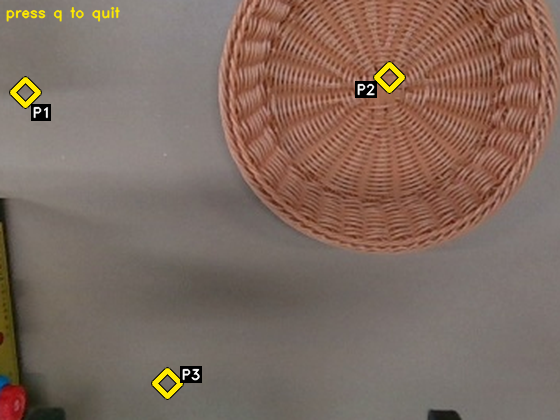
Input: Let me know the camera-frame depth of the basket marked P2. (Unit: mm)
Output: Around 565 millimetres.
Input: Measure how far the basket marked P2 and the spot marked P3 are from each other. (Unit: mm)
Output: Around 408 millimetres.
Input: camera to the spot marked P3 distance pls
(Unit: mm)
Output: Around 685 millimetres.
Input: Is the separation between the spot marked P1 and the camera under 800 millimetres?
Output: Yes.
